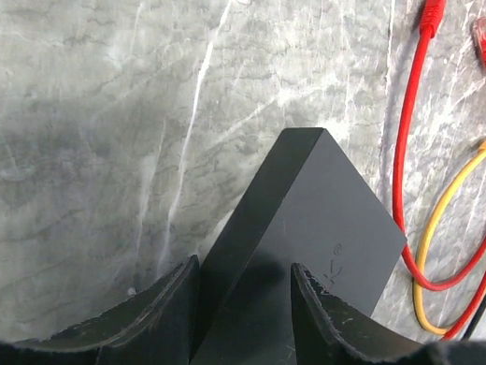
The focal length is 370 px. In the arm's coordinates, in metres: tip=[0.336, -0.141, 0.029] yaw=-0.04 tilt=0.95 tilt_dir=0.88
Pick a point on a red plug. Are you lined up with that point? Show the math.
Red plug: at (484, 36)
Spot straight below the gripper: (245, 270)
Error right in the image: about 0.222 m
Error up in the image: about 0.137 m
Image right, in the arm's axes = (cos(yaw), sin(yaw)) = (cos(-0.04), sin(-0.04)) = (0.999, -0.040)
Image up, in the arm's axes = (-sin(yaw), cos(yaw)) = (0.040, 0.999)
Move = error right * image right + error up * image up = 0.222 * (0.999, -0.040) + 0.137 * (0.040, 0.999) = (0.227, 0.128) m
Target = tip + move = (0.336, -0.141) + (0.227, 0.128) = (0.563, -0.013) m
Length of the move = sqrt(0.227^2 + 0.128^2) = 0.261 m
Lined up (within 0.02 m)? 0.261 >= 0.02, so no
